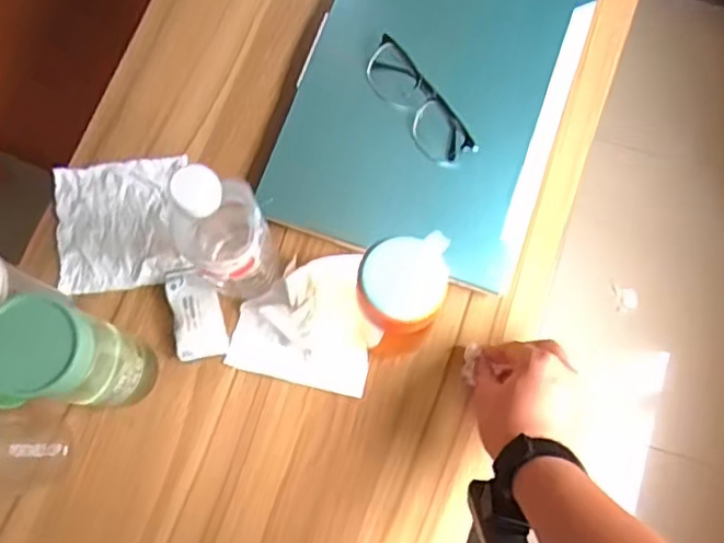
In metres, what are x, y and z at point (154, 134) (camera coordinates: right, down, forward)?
(-0.209, -0.139, 0.712)

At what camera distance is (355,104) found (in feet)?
2.229

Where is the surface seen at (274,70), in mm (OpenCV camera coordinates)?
(-90, -208, 724)

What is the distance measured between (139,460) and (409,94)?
42.4 cm

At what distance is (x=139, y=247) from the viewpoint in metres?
0.680

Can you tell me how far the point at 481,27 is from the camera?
701 millimetres

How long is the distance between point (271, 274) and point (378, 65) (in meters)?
0.229

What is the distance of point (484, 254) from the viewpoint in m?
0.665

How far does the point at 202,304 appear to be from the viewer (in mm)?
649

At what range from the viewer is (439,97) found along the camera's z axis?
0.676m

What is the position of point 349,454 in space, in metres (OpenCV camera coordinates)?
(-0.011, 0.166, 0.634)

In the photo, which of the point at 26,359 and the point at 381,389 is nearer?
the point at 26,359

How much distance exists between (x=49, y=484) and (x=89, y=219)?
0.248 meters

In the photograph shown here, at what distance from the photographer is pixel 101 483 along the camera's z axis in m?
0.629

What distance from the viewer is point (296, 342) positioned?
64.4cm

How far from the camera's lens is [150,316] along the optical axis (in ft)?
2.176

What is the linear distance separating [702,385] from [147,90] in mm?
1358

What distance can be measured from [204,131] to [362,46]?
0.591ft

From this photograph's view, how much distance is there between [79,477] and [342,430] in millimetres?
238

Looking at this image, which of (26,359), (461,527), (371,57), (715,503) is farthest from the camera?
(715,503)

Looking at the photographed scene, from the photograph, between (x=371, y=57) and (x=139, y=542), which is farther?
(x=371, y=57)

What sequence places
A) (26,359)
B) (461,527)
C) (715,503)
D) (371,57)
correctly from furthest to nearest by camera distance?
(715,503), (371,57), (461,527), (26,359)

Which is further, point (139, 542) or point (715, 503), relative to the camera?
point (715, 503)
